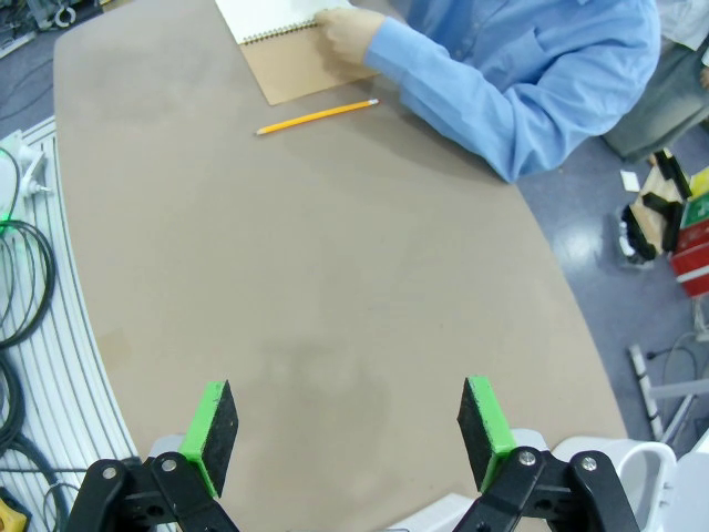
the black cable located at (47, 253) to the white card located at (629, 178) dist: 94.0 inches
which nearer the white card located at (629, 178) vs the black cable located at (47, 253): the black cable
